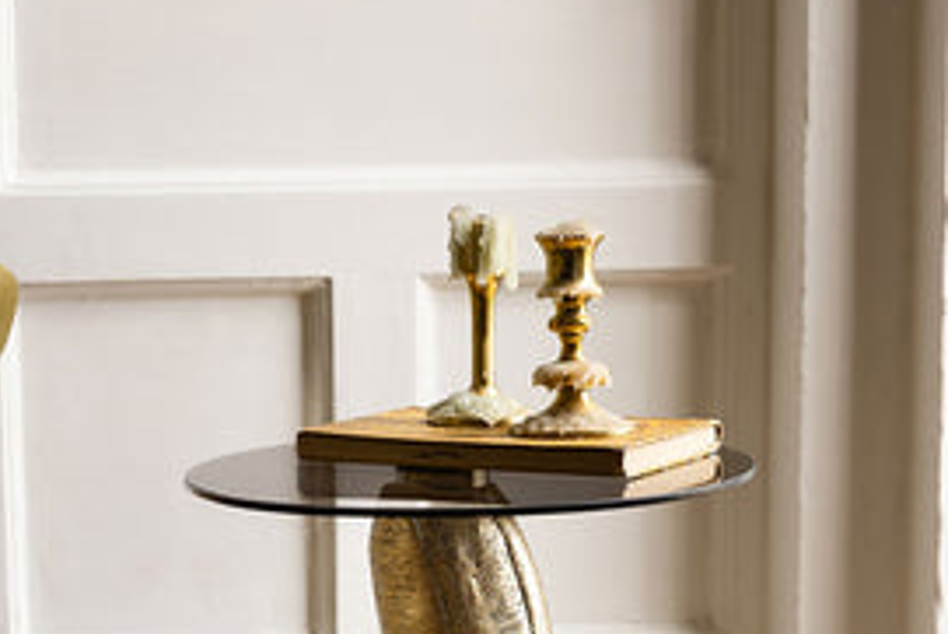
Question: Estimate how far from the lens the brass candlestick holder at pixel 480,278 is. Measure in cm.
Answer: 233.2 centimeters

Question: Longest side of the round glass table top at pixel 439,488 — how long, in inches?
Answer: 14.8 inches

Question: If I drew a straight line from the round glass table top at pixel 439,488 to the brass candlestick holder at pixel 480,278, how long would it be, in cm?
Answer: 21.7 centimeters

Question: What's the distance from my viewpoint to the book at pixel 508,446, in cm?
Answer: 224.5 centimeters

